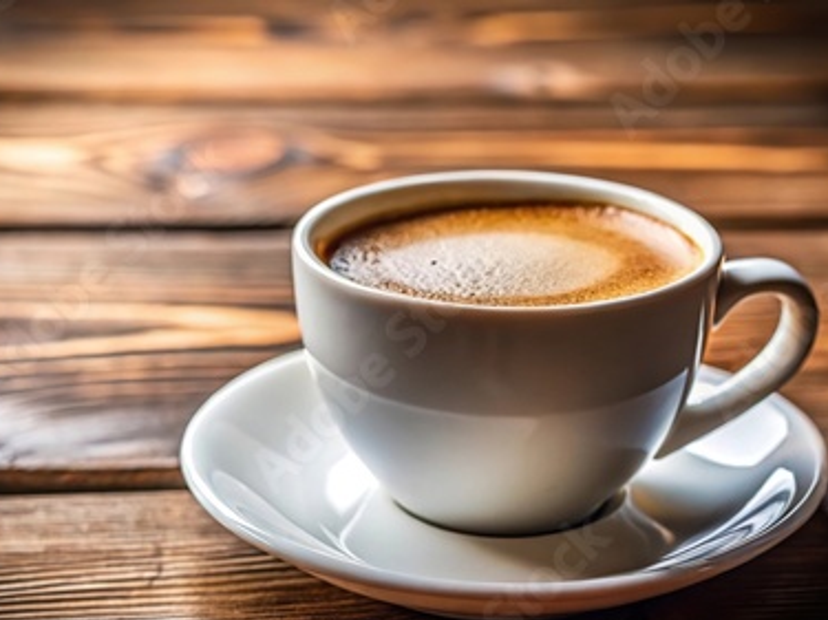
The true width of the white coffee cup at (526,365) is 4 inches.
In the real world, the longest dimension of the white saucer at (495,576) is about 5 inches.
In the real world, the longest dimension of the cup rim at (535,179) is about 4 inches.
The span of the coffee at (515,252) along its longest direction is 3 inches.
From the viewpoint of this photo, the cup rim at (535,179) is 21 inches away.
